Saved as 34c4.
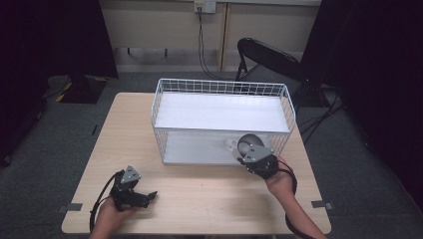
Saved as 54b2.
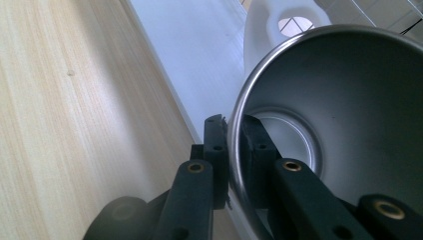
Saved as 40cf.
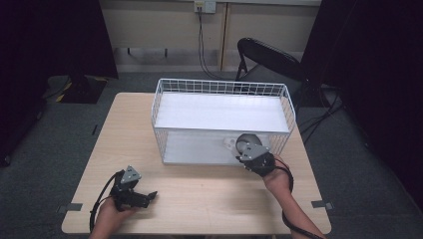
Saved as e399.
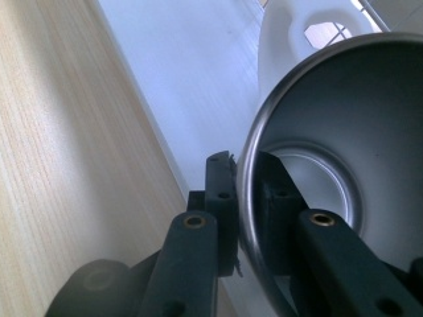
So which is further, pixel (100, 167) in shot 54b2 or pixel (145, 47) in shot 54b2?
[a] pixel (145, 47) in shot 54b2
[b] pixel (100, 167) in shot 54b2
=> a
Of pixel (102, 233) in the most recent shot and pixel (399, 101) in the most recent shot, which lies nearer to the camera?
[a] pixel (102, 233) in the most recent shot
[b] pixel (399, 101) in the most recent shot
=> b
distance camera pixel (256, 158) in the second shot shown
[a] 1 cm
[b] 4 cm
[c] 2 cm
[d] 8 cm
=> d
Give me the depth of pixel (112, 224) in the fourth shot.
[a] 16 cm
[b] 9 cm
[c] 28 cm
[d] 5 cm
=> a
